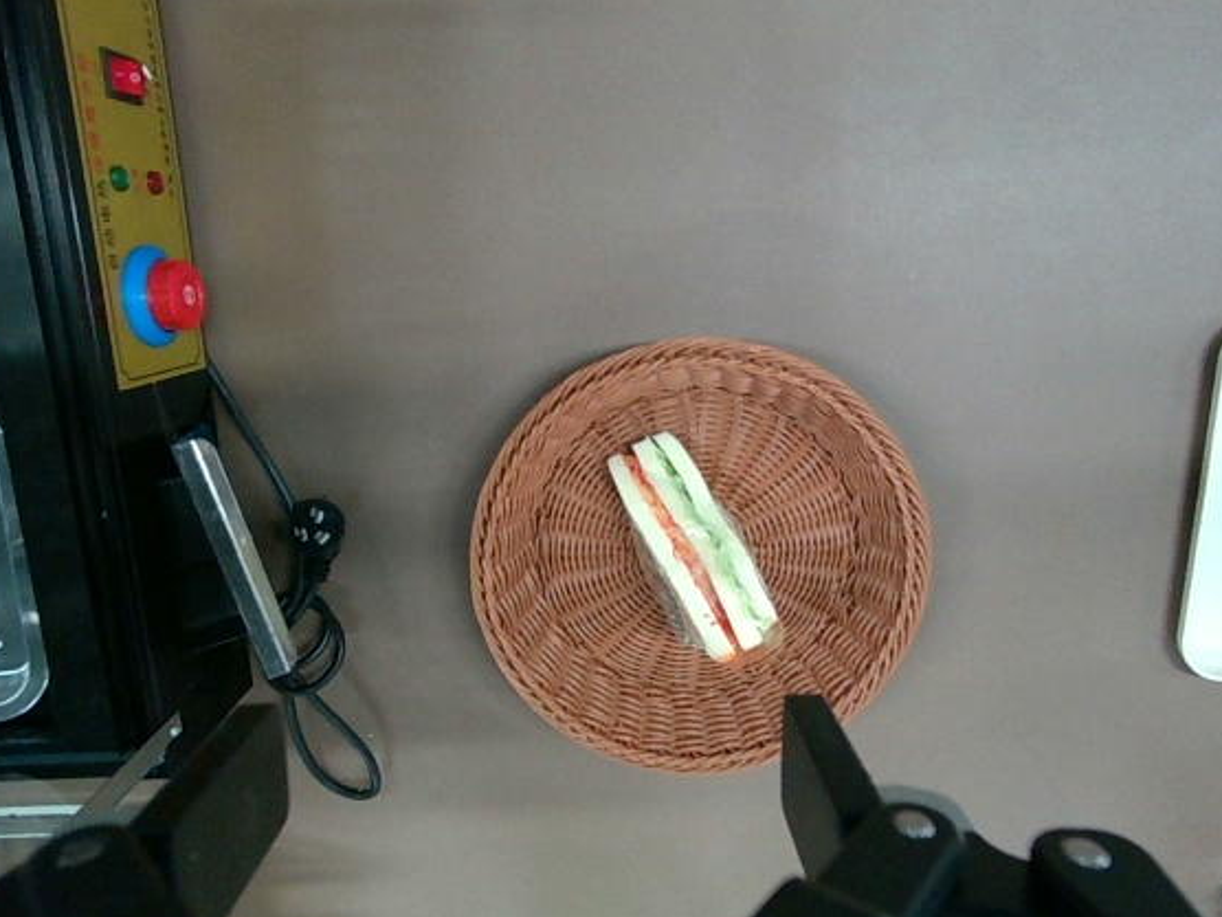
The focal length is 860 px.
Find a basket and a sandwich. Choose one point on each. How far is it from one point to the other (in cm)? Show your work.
Basket: at (798, 458), depth ~ 56.9 cm
Sandwich: at (700, 557), depth ~ 50.0 cm
Offset across the image ~ 9.0 cm
Depth offset = 56.9 - 50.0 = 6.9 cm
Distance = sqrt(offset across the image**2 + depth offset**2) = sqrt(9.0**2 + 6.9**2) = 11.3 cm
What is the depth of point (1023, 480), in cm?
59.0
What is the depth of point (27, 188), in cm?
42.0
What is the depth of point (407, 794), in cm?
64.0
